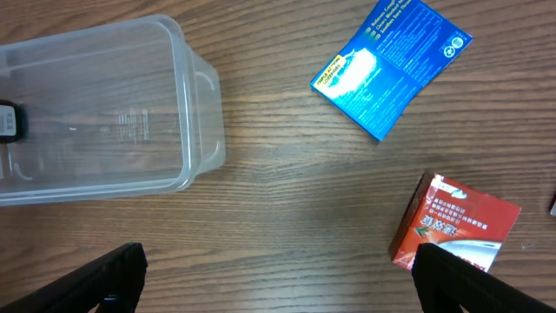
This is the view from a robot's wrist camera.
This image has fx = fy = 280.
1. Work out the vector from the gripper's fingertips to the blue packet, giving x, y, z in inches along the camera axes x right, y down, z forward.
[4.4, -5.1, 5.5]
